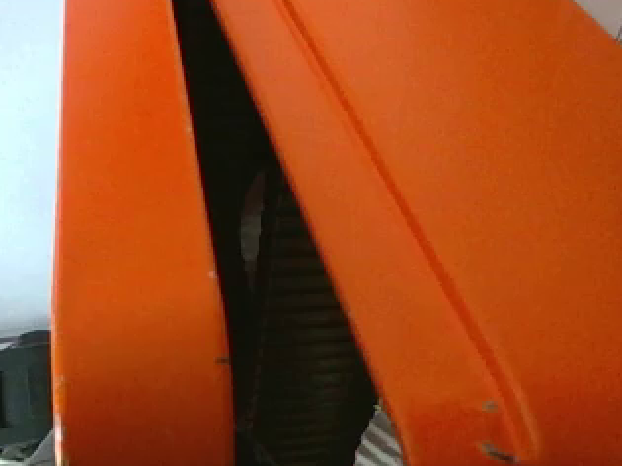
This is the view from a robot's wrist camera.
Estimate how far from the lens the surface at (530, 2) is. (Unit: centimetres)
15.6
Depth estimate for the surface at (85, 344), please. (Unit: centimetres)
8.7
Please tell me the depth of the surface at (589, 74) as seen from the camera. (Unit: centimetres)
13.9
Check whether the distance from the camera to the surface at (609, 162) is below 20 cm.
Yes
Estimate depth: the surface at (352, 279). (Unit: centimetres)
10.1
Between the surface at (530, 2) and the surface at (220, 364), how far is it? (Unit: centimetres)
9.7
